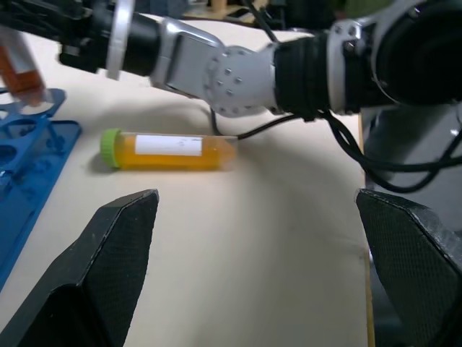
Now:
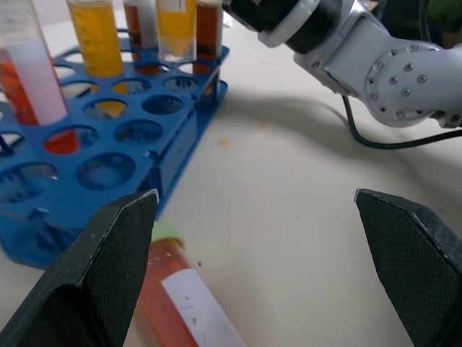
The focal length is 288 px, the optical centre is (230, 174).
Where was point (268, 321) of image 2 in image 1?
out of view
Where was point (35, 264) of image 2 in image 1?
out of view
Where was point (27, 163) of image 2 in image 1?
out of view
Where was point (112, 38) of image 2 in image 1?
out of view
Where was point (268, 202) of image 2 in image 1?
hidden
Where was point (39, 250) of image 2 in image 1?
out of view
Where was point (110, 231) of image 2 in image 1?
on the gripper
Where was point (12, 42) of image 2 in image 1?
out of view
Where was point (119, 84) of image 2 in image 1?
out of view
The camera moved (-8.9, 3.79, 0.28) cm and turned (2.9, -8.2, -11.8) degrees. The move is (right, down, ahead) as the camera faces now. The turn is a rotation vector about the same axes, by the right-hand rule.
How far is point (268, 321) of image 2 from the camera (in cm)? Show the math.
In image 1: out of view, so can't triangulate
Depth by eye: about 13.6 cm
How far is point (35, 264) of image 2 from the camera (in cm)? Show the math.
In image 1: out of view, so can't triangulate
Depth by eye: about 14.7 cm
